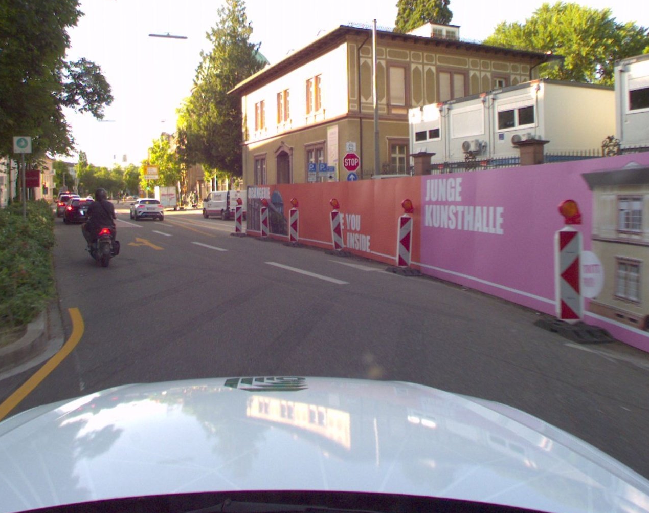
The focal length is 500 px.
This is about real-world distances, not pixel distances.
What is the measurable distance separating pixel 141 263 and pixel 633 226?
871 centimetres

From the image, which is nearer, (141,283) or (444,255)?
(141,283)

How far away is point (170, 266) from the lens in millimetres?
10008

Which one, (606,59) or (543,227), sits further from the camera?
(606,59)

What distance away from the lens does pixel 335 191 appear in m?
14.2

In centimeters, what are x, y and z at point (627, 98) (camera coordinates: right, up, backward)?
(933, 496, -1647)

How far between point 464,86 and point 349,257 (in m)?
21.3

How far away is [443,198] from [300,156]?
23.2m

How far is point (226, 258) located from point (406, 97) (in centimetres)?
2021

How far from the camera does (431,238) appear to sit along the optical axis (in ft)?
33.5

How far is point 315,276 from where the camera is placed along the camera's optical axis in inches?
375

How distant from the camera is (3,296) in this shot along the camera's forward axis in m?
5.69

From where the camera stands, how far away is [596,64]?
4921 centimetres

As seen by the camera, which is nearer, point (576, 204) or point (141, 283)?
point (576, 204)

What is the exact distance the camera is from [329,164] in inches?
1132

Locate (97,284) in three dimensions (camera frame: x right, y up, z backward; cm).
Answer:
(-384, -48, -800)

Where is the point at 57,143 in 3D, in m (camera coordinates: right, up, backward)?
(-18.03, 7.37, -30.50)

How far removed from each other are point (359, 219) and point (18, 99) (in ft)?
42.6

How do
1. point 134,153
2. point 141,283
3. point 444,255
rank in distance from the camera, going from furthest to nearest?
point 134,153, point 444,255, point 141,283

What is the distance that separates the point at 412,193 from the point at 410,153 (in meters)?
15.1

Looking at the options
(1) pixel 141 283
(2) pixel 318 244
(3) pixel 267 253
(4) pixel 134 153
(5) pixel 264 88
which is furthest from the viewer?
(4) pixel 134 153

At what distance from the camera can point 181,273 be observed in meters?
9.37

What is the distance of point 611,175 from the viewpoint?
585cm
